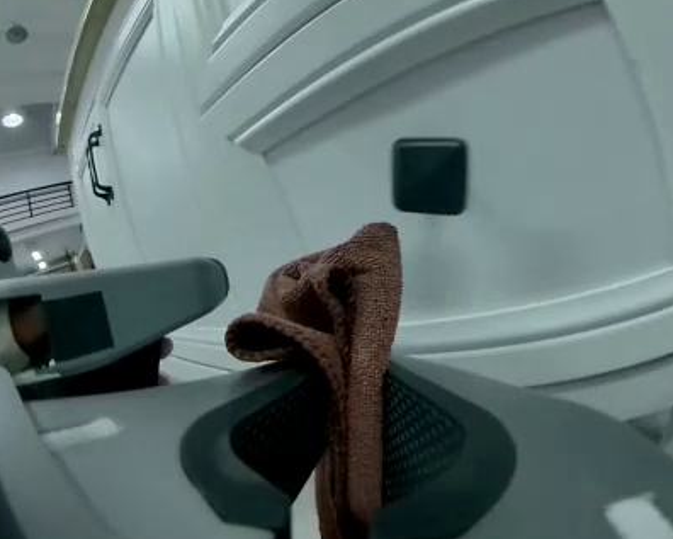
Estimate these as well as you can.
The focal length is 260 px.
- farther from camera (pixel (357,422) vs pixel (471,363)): pixel (471,363)
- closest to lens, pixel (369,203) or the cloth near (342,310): cloth near (342,310)
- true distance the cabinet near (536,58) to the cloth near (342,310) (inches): 5.0
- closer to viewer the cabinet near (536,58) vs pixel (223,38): cabinet near (536,58)
